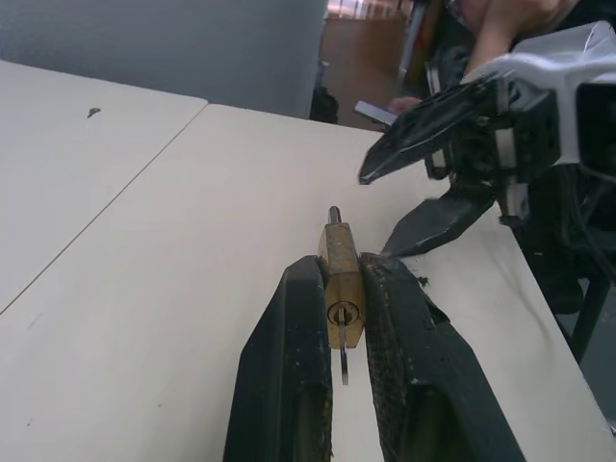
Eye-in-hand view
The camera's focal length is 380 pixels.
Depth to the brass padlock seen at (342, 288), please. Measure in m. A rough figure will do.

Approx. 0.09 meters

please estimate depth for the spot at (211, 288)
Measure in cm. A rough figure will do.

Approx. 28 centimeters

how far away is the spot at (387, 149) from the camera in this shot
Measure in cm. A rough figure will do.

Approx. 16 centimeters

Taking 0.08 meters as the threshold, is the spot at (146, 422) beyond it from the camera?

Yes

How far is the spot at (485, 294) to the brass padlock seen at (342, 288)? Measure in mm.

Approx. 258 millimeters

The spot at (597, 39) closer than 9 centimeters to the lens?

No

